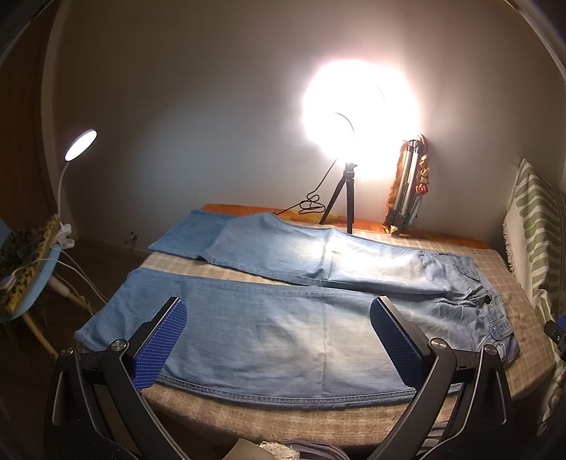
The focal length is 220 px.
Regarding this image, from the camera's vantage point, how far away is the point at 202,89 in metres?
0.539

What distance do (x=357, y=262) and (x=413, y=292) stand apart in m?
0.154

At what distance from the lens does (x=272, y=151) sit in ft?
2.021

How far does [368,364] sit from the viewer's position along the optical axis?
27.0 centimetres

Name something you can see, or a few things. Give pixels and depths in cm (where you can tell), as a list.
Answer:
- folded tripod [407, 187]: 53.9 cm
- desk lamp [80, 148]
- chair [25, 269]

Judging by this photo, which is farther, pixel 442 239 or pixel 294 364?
pixel 442 239

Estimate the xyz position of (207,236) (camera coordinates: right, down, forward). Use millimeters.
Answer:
(-193, 5, 561)

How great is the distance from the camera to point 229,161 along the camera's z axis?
657mm

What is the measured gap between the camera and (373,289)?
0.402 metres

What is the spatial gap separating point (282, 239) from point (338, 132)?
1.015 feet

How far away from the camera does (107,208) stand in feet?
2.892

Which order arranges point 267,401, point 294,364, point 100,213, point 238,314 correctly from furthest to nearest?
point 100,213
point 238,314
point 294,364
point 267,401

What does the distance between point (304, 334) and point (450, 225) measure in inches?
26.19

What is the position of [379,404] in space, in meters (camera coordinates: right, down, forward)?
(0.144, 0.242, 0.211)

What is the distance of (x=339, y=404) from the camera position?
217 mm

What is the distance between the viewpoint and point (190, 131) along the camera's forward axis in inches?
24.37

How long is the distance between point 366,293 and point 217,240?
368mm

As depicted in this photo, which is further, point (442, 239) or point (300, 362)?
point (442, 239)
